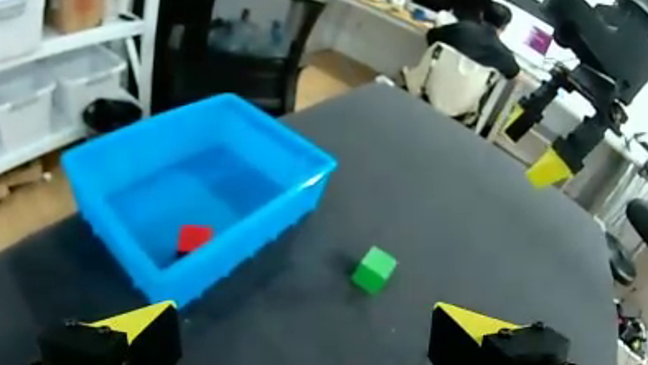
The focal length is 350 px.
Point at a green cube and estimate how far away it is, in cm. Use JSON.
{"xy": [376, 266], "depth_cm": 32.6}
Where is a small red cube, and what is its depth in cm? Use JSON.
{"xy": [188, 237], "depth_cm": 28.9}
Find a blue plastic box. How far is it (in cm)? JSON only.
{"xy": [211, 162], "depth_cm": 41.6}
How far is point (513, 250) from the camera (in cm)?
45.7
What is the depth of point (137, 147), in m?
0.332
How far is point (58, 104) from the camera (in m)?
1.181
